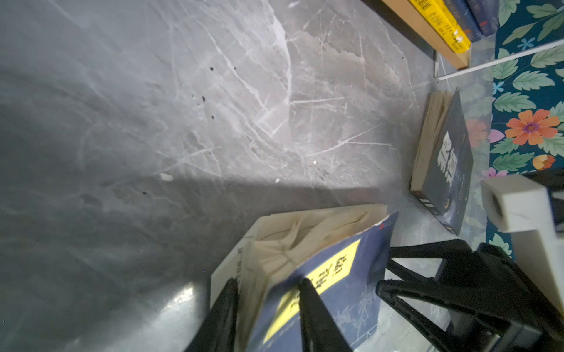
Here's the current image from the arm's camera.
Query: How far to the left or right of where the gripper is pointing is the cover at column 345, row 270 in inches? Roughly is fine.
Result: Best guess: 2 inches to the right.
Query: Lateral offset direction of the book at column 441, row 172 relative to the TCP: left or right?
Result: The answer is right.
Query: Tell me how much farther the gripper must advance to line up with the book at column 441, row 172. Report lengths in inches. Roughly is fine.
Result: Estimated 8 inches.
Query: How far must the jaws travel forward to reach the level of the cover at column 345, row 270 in inches? Roughly is fine.
Result: Estimated 1 inch.
